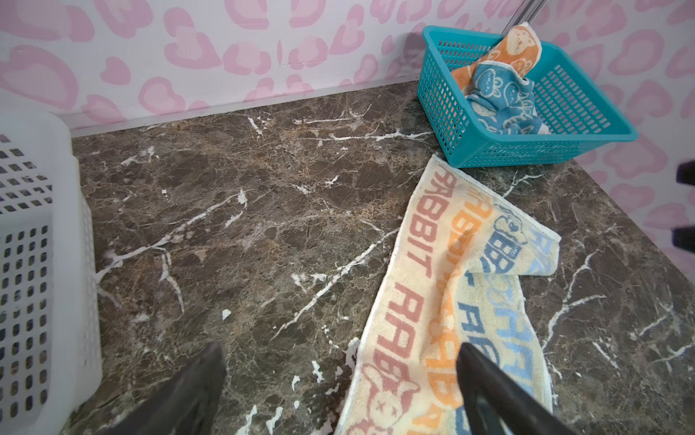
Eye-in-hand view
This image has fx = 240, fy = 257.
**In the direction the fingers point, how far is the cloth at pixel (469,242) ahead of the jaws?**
Roughly 24.6 centimeters.

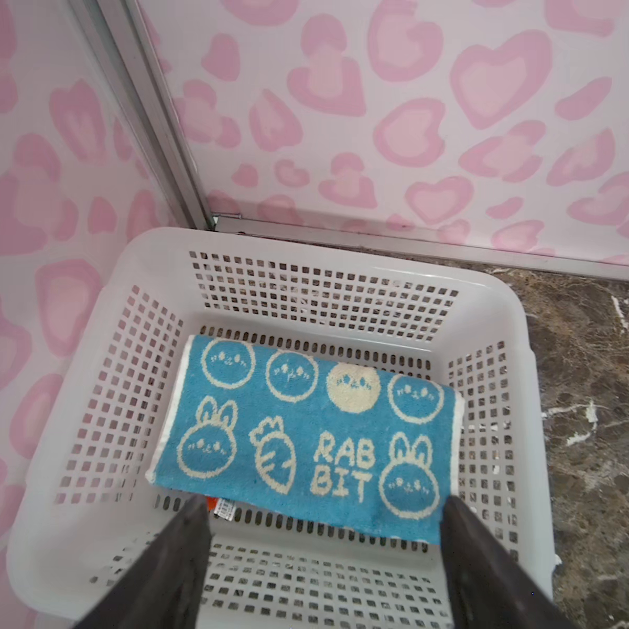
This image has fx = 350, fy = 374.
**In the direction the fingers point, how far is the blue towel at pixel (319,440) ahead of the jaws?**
Roughly 17.2 centimeters.

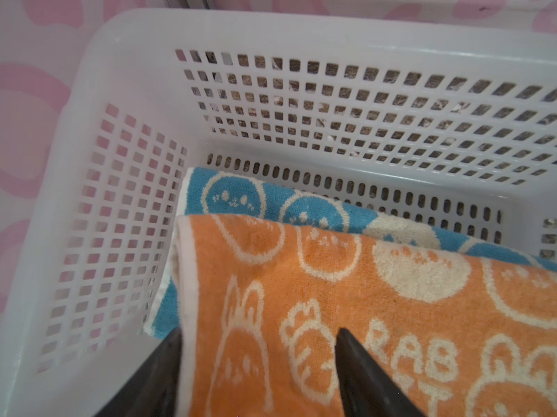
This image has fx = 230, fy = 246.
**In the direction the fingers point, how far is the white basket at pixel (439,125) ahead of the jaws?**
Roughly 9.0 centimeters.

